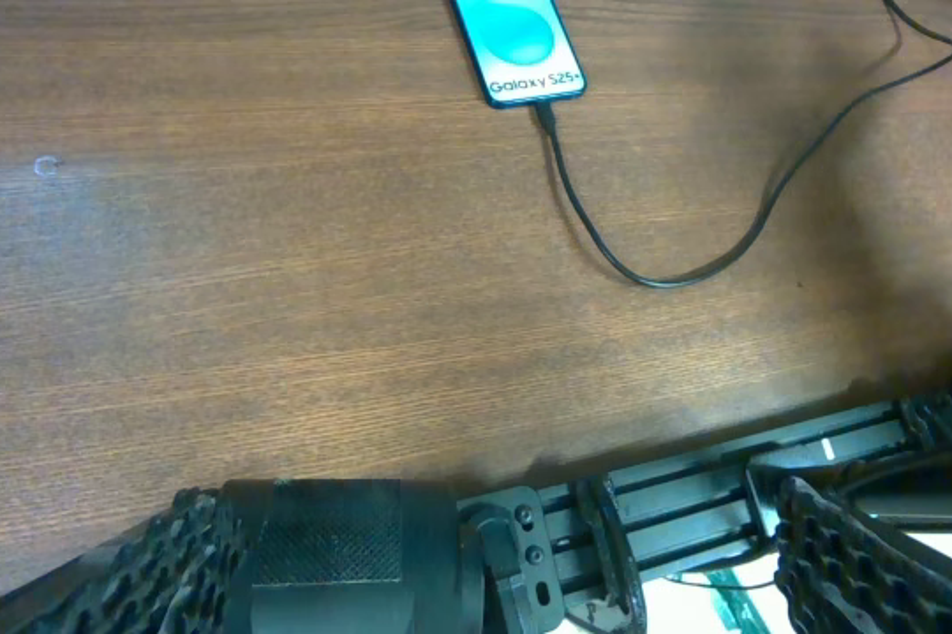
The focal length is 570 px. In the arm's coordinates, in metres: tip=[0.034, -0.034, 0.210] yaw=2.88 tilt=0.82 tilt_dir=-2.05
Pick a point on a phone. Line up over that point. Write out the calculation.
Phone: at (526, 64)
Where the gripper would land: (414, 517)
Error right in the picture ≈ 0.058 m
Error up in the picture ≈ 0.303 m
Picture right, in the arm's axes = (cos(yaw), sin(yaw)) = (cos(2.88), sin(2.88)) = (-0.966, 0.259)
Picture up, in the arm's axes = (-sin(yaw), cos(yaw)) = (-0.259, -0.966)
Move = error right * picture right + error up * picture up = 0.058 * (-0.966, 0.259) + 0.303 * (-0.259, -0.966) = (-0.135, -0.278) m
New position = tip + move = (0.034, -0.034) + (-0.135, -0.278) = (-0.101, -0.312) m
Distance to move = sqrt((-0.135)^2 + (-0.278)^2) = 0.309 m
Lined up to begin with (within 0.02 m)? 0.309 >= 0.02, so no
